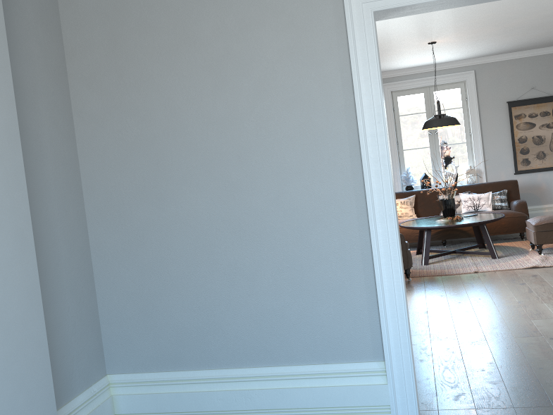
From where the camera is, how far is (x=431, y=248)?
8924 mm

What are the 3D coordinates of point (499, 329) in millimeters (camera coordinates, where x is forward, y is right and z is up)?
(4666, 1650, -903)

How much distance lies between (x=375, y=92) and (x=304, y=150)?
449 mm

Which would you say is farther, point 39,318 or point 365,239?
point 365,239

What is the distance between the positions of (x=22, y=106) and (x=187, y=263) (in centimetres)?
113

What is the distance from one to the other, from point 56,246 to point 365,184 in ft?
5.12

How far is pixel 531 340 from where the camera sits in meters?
4.32

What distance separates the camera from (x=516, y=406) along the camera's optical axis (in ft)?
10.7

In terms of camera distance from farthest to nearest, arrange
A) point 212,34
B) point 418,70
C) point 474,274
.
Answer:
point 418,70
point 474,274
point 212,34

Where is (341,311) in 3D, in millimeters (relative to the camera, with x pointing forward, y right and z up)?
(3166, 327, -522)

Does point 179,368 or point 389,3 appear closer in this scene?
point 389,3

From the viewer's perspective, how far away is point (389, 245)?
3068 mm

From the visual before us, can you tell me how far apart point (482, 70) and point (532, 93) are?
84cm

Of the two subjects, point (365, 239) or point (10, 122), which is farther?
point (365, 239)

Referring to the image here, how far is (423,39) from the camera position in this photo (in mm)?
7578

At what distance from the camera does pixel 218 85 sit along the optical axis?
320 centimetres

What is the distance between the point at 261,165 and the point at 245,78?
0.45 metres

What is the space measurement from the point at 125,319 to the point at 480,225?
17.1ft

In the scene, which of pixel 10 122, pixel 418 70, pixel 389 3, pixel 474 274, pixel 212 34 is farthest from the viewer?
pixel 418 70

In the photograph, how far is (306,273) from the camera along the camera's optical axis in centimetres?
319

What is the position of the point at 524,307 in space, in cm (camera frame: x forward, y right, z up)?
(520, 205, -83)

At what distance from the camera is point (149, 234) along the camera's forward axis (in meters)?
3.35

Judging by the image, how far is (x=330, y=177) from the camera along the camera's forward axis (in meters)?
3.12
